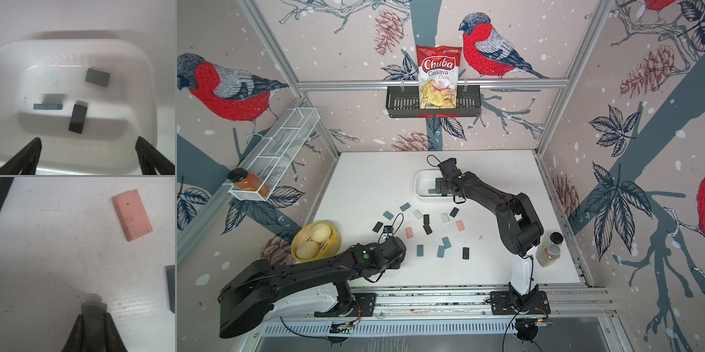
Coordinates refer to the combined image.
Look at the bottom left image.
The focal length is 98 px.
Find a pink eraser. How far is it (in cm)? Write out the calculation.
Pixel: (133, 214)
Edges: (123, 193), (140, 236)
Size in pixels = sqrt((140 - 123)^2 + (236 - 193)^2) = 46 px
Physical size ≈ 4.4 cm
Depth = focal length * physical size / size in pixels = 98 * 4.4 / 46 = 9.4 cm
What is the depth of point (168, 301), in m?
0.109
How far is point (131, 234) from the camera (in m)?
0.098
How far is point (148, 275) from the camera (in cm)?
10.7
